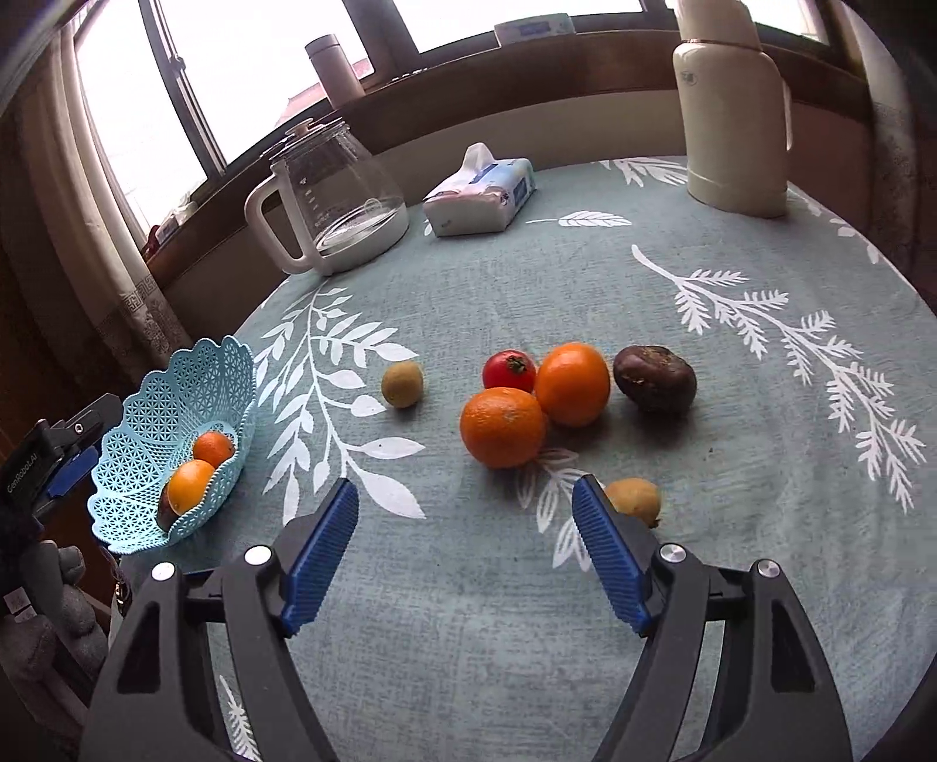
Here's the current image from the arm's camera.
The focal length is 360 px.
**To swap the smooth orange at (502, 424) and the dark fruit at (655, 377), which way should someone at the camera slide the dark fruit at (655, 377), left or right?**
Left

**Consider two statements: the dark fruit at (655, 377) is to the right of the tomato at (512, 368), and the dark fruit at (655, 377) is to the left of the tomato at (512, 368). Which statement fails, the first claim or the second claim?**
The second claim

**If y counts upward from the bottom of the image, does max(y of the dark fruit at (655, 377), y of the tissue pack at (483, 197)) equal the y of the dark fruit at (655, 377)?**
No

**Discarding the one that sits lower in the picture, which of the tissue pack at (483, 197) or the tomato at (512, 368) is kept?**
The tissue pack

